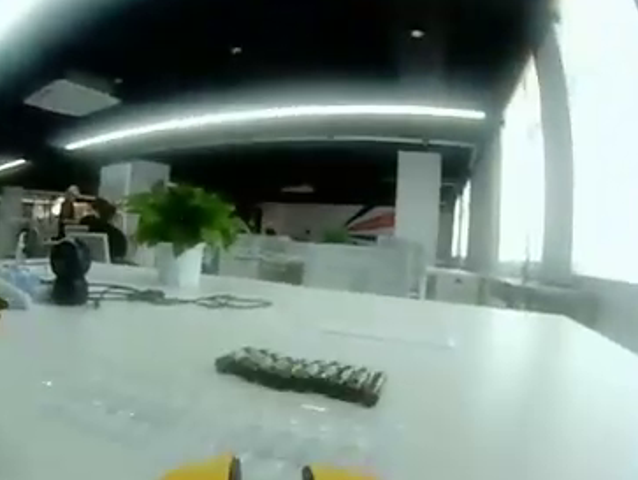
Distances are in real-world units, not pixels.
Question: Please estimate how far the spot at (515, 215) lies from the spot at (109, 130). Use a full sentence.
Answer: Between the spot at (515, 215) and the spot at (109, 130), the distance is 5.385 m.

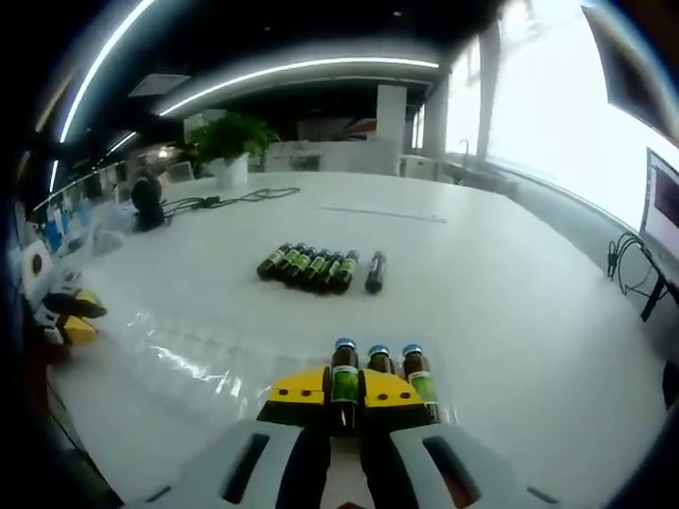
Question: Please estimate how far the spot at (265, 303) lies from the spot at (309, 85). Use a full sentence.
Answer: Between the spot at (265, 303) and the spot at (309, 85), the distance is 5.150 m.

